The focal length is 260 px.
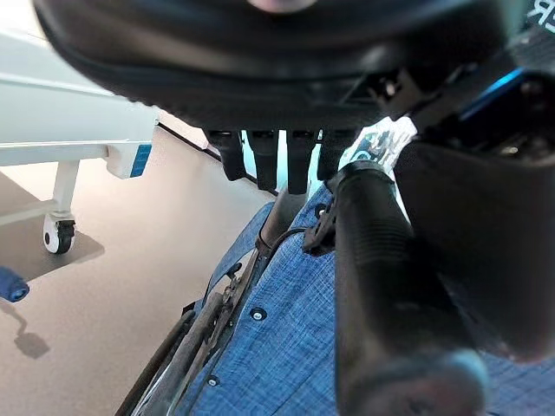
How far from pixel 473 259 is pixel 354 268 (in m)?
0.023

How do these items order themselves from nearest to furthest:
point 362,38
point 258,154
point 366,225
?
point 362,38
point 366,225
point 258,154

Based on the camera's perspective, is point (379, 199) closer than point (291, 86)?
No

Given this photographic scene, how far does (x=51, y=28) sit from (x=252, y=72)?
0.034 m

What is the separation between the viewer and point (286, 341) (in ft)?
0.536

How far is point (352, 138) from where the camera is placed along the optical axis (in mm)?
102

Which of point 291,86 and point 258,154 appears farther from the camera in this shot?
point 258,154

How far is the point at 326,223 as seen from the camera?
114 mm

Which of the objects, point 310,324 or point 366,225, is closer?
point 366,225

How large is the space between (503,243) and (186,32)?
0.064m

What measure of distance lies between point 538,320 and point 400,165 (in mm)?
37

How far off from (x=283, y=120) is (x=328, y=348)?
14.6 centimetres

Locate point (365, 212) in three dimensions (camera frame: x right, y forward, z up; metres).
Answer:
(0.020, 0.071, 0.001)

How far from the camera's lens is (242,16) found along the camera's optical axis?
42mm

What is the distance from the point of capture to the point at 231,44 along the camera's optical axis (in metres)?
0.046

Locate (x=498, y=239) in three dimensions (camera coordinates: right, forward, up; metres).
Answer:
(0.036, 0.045, -0.004)

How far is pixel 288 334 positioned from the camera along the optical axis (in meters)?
0.161

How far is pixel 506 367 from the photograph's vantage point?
4.95 inches

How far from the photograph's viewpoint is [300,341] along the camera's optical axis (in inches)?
6.41

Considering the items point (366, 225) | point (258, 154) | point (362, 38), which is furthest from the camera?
point (258, 154)

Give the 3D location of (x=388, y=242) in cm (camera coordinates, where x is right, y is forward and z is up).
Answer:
(2.3, 6.1, -0.6)

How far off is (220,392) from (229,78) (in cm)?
22.3

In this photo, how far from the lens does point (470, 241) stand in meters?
0.050
